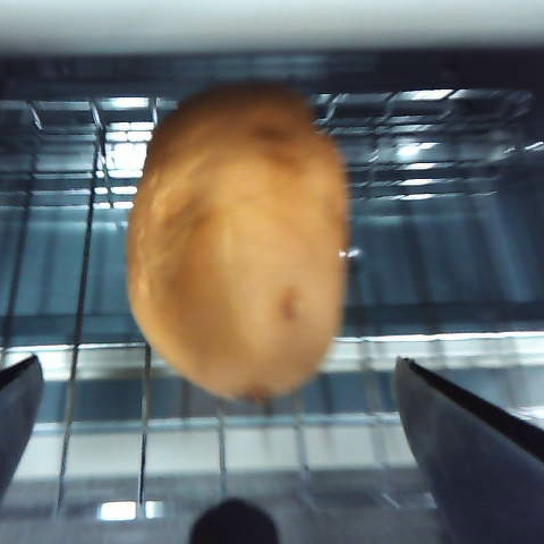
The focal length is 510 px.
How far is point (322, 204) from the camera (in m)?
0.13
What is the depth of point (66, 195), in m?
0.25
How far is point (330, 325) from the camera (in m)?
0.13
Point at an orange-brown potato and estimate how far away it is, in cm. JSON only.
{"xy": [240, 238], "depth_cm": 12.1}
